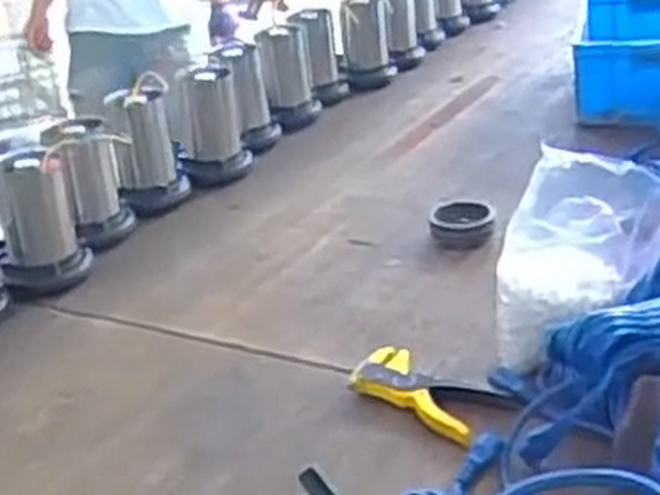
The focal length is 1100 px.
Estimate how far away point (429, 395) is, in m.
1.113
